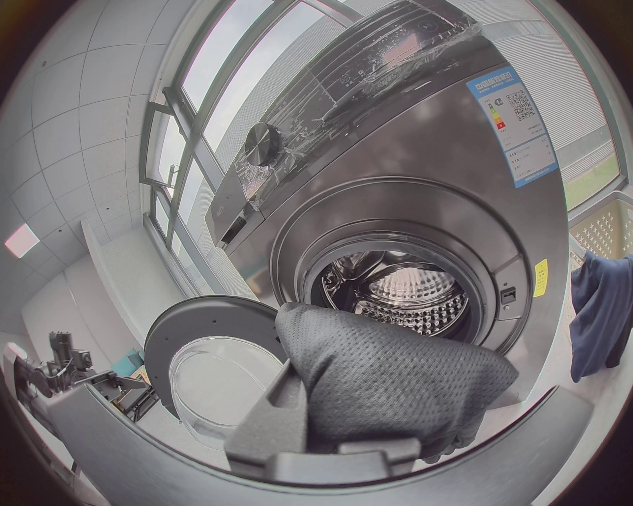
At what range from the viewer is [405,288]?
1.760ft

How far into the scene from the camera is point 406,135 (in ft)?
0.439

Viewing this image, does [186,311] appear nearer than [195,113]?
Yes

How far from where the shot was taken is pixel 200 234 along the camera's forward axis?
6.873 ft

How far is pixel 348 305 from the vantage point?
56.2 centimetres

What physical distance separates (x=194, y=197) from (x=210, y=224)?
6.496ft

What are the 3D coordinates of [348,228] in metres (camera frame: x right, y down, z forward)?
(0.041, -0.032, 0.225)

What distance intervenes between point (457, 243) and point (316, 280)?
226mm

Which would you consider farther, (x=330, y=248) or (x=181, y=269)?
(x=181, y=269)

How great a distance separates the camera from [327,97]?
0.464 feet

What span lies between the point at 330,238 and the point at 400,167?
13.2 cm

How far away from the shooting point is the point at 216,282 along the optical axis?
236.6 cm

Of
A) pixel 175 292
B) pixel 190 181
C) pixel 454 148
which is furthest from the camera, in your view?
pixel 175 292

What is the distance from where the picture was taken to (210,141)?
4.165 ft

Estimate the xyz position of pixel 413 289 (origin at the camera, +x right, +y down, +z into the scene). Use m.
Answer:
(0.323, 0.124, 0.522)

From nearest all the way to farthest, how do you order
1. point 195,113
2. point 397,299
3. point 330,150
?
point 330,150
point 397,299
point 195,113

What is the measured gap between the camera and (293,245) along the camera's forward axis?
0.284 meters

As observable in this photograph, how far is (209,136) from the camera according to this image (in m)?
1.246

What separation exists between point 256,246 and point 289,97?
254 mm

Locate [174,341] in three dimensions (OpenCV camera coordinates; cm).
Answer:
(-31.0, 19.4, 27.8)

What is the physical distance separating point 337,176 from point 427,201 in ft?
0.339

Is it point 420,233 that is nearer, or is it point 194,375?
point 420,233

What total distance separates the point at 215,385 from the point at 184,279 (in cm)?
383.4
